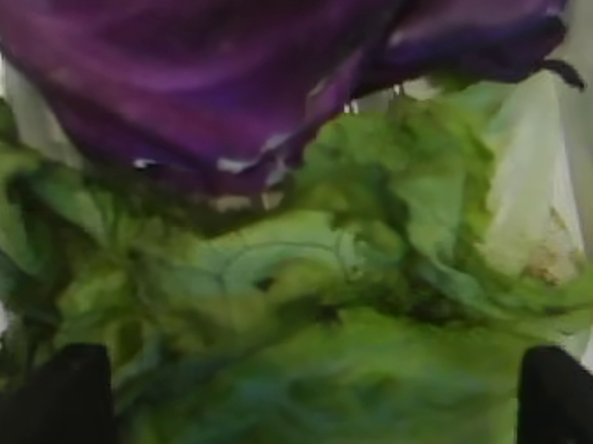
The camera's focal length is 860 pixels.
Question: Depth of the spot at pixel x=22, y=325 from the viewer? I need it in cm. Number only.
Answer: 16.3

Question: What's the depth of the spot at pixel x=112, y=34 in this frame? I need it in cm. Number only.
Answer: 13.5

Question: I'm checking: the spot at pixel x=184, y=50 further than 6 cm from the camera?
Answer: yes

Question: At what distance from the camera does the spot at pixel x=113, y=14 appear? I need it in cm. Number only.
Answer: 13.4

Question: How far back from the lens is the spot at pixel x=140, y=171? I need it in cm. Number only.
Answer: 14.7

